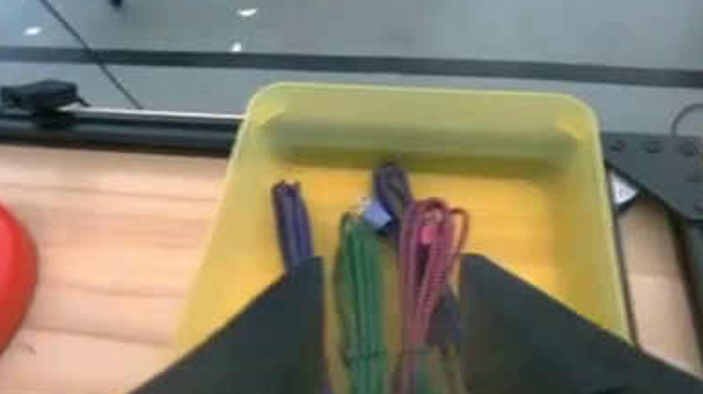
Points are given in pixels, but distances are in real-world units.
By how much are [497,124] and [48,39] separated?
6.463 ft

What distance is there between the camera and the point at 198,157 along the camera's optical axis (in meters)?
0.398

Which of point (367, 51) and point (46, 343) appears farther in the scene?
point (367, 51)

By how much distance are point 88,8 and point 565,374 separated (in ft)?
7.383

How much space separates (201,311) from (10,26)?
6.952ft

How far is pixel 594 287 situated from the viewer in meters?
0.282

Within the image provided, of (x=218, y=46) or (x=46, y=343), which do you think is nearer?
(x=46, y=343)

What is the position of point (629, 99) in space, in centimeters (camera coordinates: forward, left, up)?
(160.3, -74.8, 26.4)

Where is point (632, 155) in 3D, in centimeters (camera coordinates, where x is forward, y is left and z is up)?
(35.1, -16.5, 2.4)

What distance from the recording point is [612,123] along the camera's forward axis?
155.5 cm

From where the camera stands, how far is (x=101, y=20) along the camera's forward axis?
6.406 feet

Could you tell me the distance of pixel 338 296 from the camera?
0.317 m

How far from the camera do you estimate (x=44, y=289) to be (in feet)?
1.130

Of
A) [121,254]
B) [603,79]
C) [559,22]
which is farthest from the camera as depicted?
[559,22]

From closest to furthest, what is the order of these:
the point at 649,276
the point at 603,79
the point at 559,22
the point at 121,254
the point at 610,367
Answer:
1. the point at 610,367
2. the point at 649,276
3. the point at 121,254
4. the point at 603,79
5. the point at 559,22

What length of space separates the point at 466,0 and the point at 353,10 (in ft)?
1.199

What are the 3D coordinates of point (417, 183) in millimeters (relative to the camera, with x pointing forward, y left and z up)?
(368, -40, 9)

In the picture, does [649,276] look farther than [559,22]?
No

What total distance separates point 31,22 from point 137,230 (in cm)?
197.3

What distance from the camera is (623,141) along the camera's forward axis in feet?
1.169

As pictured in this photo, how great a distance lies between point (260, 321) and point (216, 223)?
0.220 meters

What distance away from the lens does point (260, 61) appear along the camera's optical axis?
5.822ft

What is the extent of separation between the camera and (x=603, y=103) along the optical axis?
5.251ft
